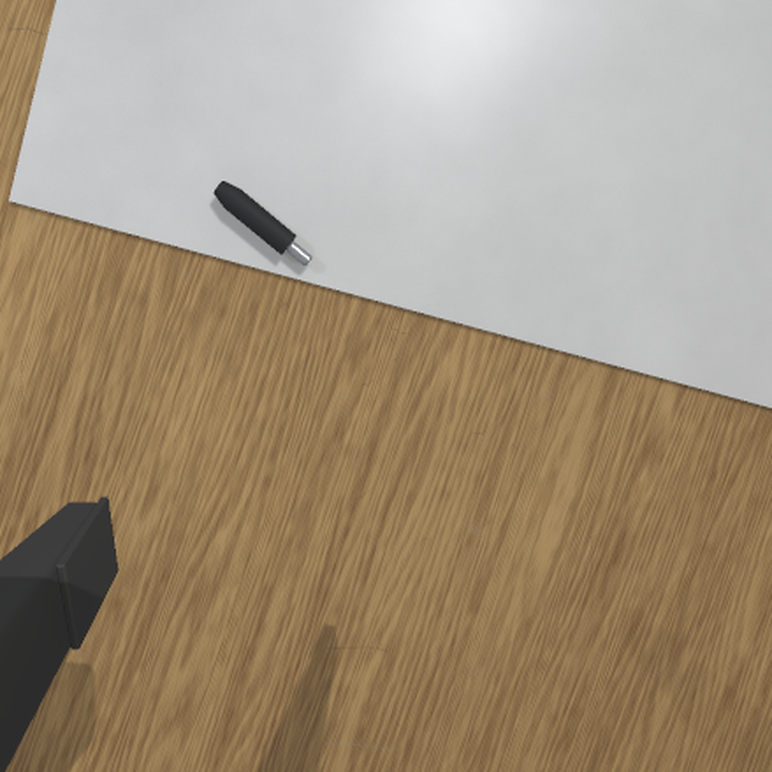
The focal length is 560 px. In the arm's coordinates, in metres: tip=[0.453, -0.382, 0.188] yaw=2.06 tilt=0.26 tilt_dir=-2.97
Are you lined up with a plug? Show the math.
Plug: at (261, 222)
Where the gripper would land: (339, 386)
Error right in the picture: about -0.033 m
Error up in the picture: about 0.070 m
Picture right, in the arm's axes = (cos(yaw), sin(yaw)) = (cos(2.06), sin(2.06)) = (-0.470, 0.883)
Picture up, in the arm's axes = (-sin(yaw), cos(yaw)) = (-0.883, -0.470)
Move = error right * picture right + error up * picture up = -0.033 * (-0.470, 0.883) + 0.070 * (-0.883, -0.470) = (-0.046, -0.062) m
Goal = tip + move = (0.453, -0.382) + (-0.046, -0.062) = (0.407, -0.444) m
Distance to move = sqrt((-0.046)^2 + (-0.062)^2) = 0.077 m
Lined up (within 0.02 m)? 0.077 >= 0.02, so no
